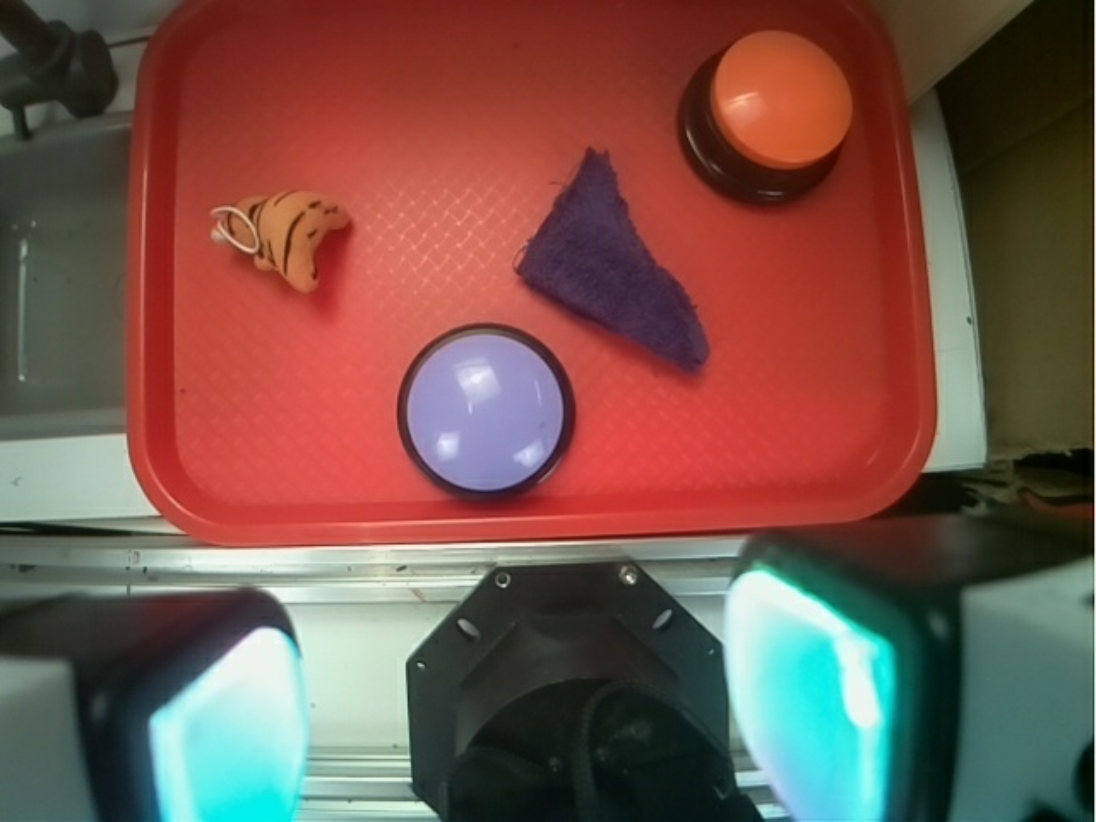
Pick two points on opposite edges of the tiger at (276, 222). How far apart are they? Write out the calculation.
Actual span: about 4.1 cm
Edges: (255, 265), (292, 192)
Apparent span = sqrt((292 - 255)^2 + (265 - 192)^2) = 82 px
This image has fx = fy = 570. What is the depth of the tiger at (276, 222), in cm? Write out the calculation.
Distance from the camera = focal length * actual span / apparent span = 570 * 4.1 / 82 = 28.5 cm
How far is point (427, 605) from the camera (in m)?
0.288
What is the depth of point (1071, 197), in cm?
24.7
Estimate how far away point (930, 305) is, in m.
0.289
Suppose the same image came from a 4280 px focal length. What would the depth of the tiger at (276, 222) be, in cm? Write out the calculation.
Distance from the camera = focal length * actual span / apparent span = 4280 * 4.1 / 82 = 214.0 cm
